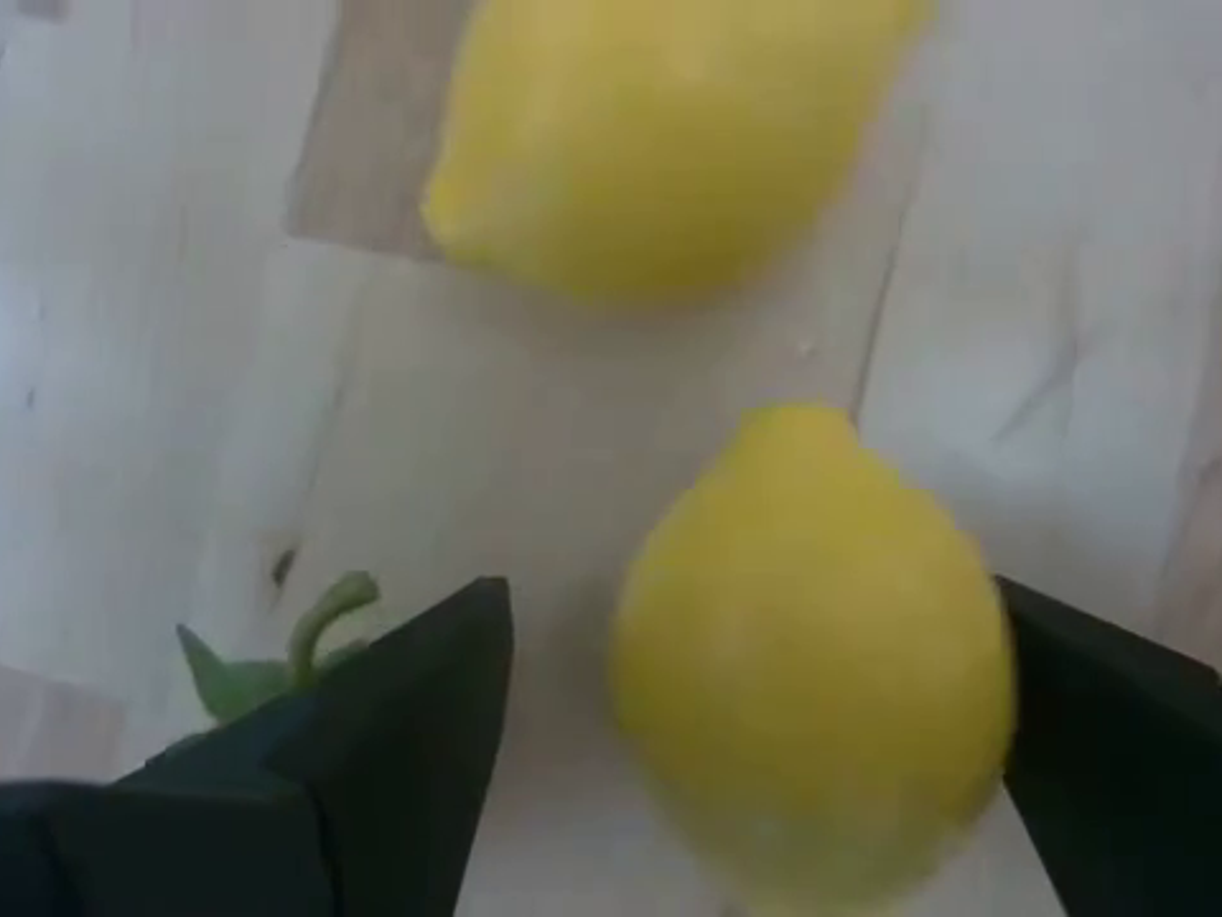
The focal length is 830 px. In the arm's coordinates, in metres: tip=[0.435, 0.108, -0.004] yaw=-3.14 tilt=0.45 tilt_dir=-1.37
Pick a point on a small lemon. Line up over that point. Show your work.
Small lemon: pixel (810, 648)
Going straight down, the gripper lands at: (737, 605)
Gap right in the picture ≈ 0.007 m
Gap up in the picture ≈ -0.002 m
Picture right, in the arm's axes = (cos(yaw), sin(yaw)) = (cos(-3.14), sin(-3.14)) = (-1.000, -0.002)
Picture up, in the arm's axes = (-sin(yaw), cos(yaw)) = (0.002, -1.000)
Move = gap right · picture right + gap up · picture up = 0.007 · (-1.000, -0.002) + (-0.002) · (0.002, -1.000) = (-0.007, 0.002) m
Target = tip + move = (0.435, 0.108) + (-0.007, 0.002) = (0.428, 0.110) m
Length of the move = √((-0.007)² + 0.002²) = 0.007 m
Already lined up (within 0.02 m)? 0.007 < 0.02, so yes
